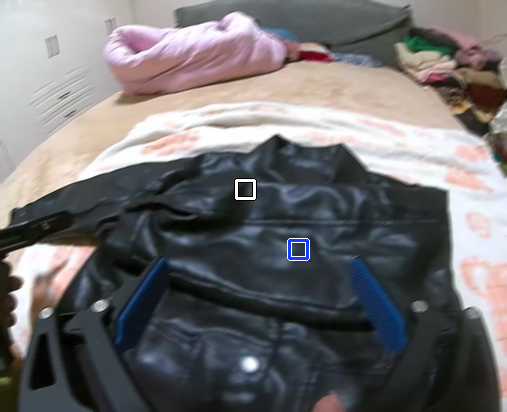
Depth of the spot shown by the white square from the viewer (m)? 0.269
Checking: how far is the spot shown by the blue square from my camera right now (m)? 0.230
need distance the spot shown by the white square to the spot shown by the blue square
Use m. 0.096
